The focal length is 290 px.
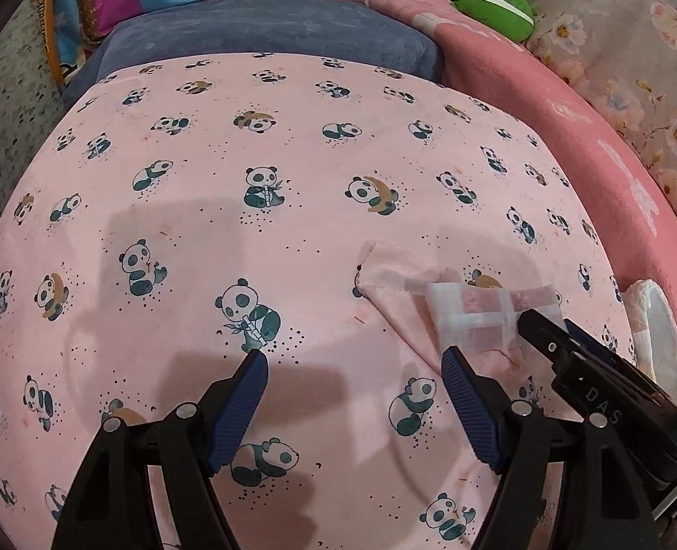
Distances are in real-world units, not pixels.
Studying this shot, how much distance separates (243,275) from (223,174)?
0.07 metres

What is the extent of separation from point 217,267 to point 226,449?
0.312 feet

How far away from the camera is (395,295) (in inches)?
6.07

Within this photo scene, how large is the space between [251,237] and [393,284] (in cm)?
8.2

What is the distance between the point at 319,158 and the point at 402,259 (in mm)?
91

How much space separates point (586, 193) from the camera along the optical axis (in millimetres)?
341

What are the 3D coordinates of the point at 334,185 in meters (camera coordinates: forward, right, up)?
(0.180, -0.003, 0.058)

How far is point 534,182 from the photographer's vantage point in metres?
0.25

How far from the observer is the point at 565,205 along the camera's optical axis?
25.3 centimetres

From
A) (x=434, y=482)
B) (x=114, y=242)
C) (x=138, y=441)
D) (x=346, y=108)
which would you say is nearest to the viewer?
(x=138, y=441)

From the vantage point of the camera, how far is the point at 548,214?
0.761 feet

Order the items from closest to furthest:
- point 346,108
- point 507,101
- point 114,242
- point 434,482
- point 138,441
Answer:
1. point 138,441
2. point 434,482
3. point 114,242
4. point 346,108
5. point 507,101

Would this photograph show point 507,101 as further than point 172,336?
Yes

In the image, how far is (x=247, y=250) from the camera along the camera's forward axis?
149 millimetres

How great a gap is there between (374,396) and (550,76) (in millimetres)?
956

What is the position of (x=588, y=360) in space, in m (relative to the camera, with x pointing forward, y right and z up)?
(0.081, 0.102, -0.036)

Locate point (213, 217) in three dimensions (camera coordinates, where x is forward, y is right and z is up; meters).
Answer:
(0.154, -0.072, 0.033)

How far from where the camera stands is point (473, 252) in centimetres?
18.1

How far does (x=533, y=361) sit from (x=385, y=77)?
32.4 cm

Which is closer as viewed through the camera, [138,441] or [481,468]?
[138,441]

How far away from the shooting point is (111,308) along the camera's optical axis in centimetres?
11.9

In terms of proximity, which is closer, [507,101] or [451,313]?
[451,313]

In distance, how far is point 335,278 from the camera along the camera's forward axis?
0.500 ft
